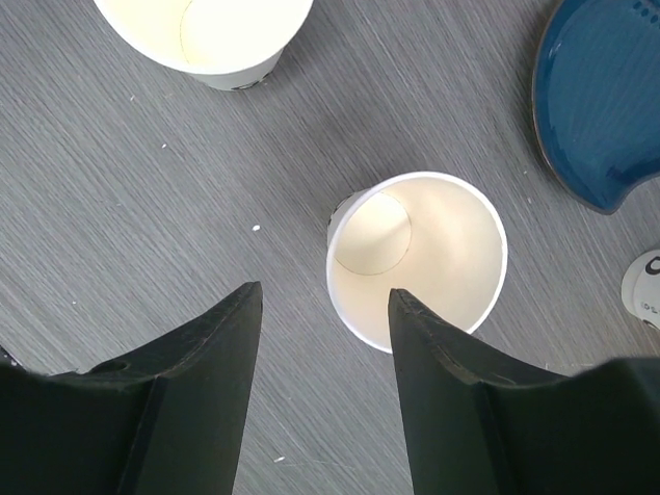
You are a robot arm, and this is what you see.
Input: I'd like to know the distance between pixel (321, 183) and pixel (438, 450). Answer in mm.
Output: about 223 mm
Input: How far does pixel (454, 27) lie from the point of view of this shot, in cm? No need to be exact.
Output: about 28 cm
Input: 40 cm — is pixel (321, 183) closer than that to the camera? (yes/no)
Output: yes
